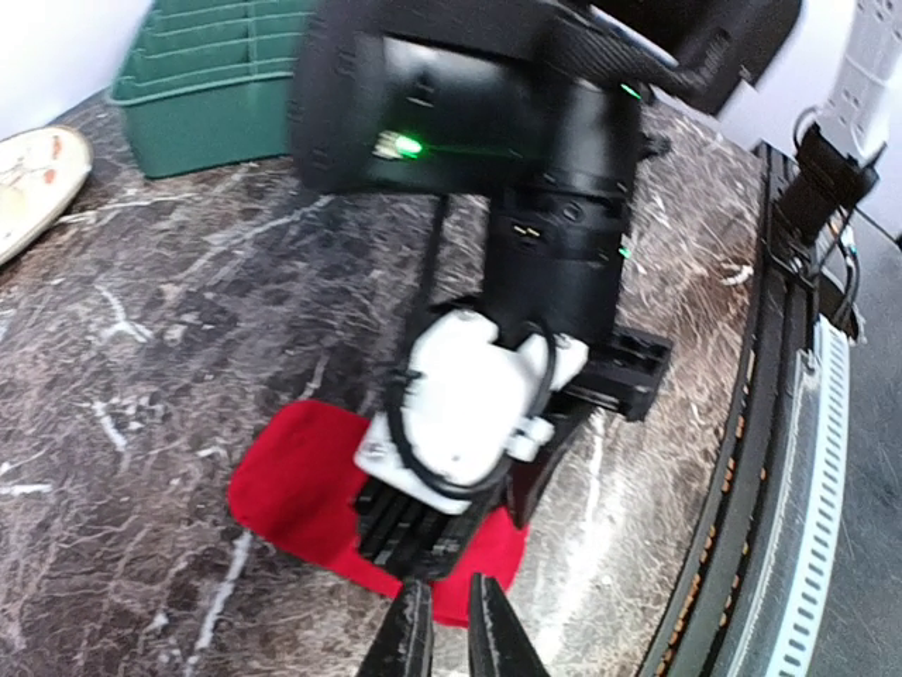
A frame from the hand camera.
Does the green tray at (199, 90) have to move left or right to be centred horizontally in the picture?
Answer:
Right.
To be horizontally centred in the wrist-camera photo, does the red fabric at (299, 480) need to move right or left?
Answer:
Right.
The green tray at (199, 90) doesn't move. Which direction in the frame, up or down, does the red fabric at (299, 480) have to travel to reach it?
Answer:
Up.
